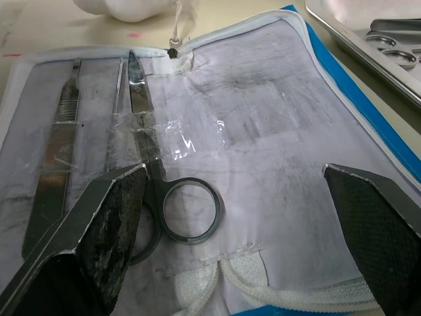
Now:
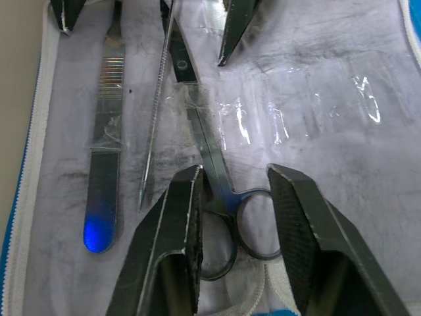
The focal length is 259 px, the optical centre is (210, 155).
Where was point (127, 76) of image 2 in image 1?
[81, 115]
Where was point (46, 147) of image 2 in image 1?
out of view
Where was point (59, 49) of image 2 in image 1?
[20, 100]
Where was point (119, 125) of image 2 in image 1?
[69, 152]
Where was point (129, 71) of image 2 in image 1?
[84, 110]
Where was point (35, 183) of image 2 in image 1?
out of view
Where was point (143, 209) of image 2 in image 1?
hidden
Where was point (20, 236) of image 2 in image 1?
out of view
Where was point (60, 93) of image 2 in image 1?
[15, 132]
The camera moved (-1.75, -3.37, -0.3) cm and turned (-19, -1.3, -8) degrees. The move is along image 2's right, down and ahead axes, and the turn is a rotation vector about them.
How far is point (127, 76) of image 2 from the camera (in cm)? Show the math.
In image 1: (81, 115)
Lens distortion: small
Corrected for the turn = (81, 115) rotated by (19, 1.3, 8) degrees = (86, -1)
Shift in y = -1 − 76 = -77 px
Pixels from centre = -1 − 155 = -156 px
Depth = (focal length × move down − pixels from centre × move ahead) ÷ shift = (259 × (-3.37) − (-156) × (-0.3)) ÷ (-77) = (-872.83 − 46.8) ÷ (-77) = -919.63 ÷ (-77) = 11.9 cm
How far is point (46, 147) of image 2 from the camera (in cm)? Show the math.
In image 1: out of view, so can't triangulate
Estimated depth ≈ 10.2 cm
